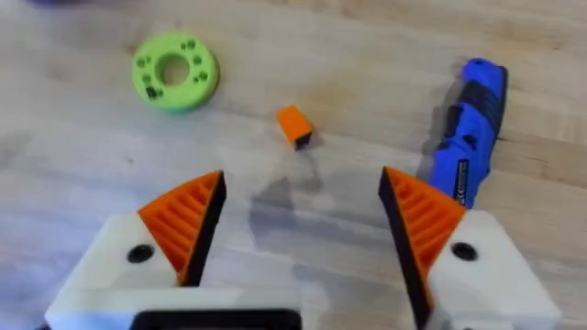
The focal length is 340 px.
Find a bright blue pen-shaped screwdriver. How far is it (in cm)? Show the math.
Location: (470, 128)
Endpoints: (446, 124), (495, 140)
Span in pixels = √((495 − 446)² + (140 − 124)²) = 52 px
Actual span ≈ 4.9 cm
Depth = focal length × actual span / span in pixels = 340 × 4.9 / 52 = 32.0 cm
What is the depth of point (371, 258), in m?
0.364
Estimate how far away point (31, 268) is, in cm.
36.4
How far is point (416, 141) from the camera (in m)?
0.370
